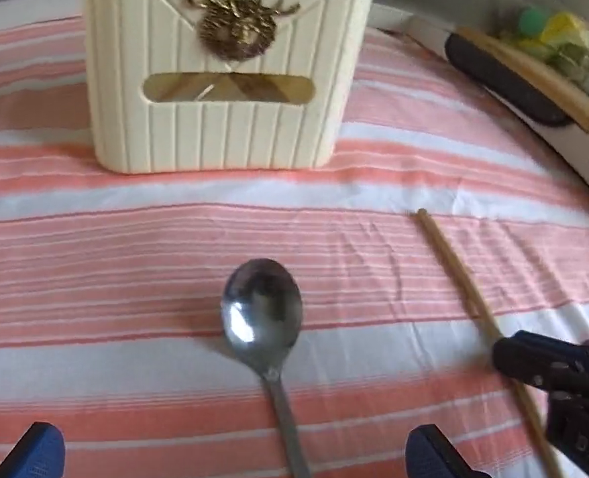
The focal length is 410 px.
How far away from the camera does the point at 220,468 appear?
0.129 metres

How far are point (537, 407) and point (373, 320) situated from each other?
4.05 inches

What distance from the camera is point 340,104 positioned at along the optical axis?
255 mm

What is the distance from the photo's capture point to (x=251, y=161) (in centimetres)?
26.0

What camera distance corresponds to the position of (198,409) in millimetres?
145

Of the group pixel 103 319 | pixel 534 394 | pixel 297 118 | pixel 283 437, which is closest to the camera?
pixel 283 437

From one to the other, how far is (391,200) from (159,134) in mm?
154

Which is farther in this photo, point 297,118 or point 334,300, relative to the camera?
point 297,118

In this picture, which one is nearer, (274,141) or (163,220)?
(163,220)

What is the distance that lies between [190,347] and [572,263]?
30.0cm

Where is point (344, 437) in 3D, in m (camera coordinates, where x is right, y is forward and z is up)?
(0.022, 0.149, -0.076)

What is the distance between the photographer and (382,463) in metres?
0.143

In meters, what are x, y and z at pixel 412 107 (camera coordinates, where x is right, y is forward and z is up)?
(0.124, 0.405, 0.138)

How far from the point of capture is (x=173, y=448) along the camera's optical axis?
13.1cm

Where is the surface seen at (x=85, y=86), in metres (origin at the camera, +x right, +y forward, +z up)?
(-0.180, 0.324, 0.146)

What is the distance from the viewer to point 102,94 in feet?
0.676

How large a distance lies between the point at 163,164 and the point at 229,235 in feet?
0.228

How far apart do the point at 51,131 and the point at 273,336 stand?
229 millimetres

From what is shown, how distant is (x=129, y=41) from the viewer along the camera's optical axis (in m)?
0.186

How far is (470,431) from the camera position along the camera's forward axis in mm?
162

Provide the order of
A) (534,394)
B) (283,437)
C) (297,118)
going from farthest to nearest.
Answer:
(297,118)
(534,394)
(283,437)

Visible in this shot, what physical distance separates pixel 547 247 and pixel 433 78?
0.335m

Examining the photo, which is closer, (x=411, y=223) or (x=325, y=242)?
(x=325, y=242)
